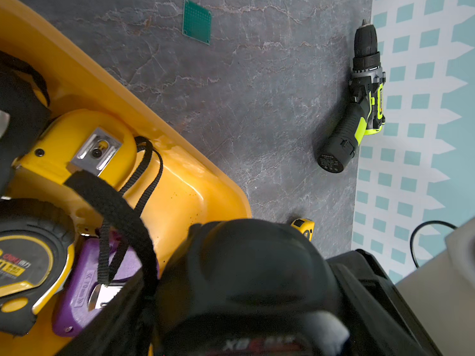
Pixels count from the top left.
Input: How much more forward travel do the fingers need to be level with the black tape measure?
[A] 4.2 cm
[B] 2.0 cm
Output: B
Input: The green chip: still ahead of the fingertips after they advance 40 cm in the direction they face?
[A] No
[B] Yes
Output: A
Input: Does pointing the jaws straight at the green chip require an upward or a downward shift in the gripper camera image?
[A] up
[B] down
Output: A
Input: how far left-right is the black tape measure relative to the hand
[A] left 13.1 cm
[B] right 13.1 cm
Output: A
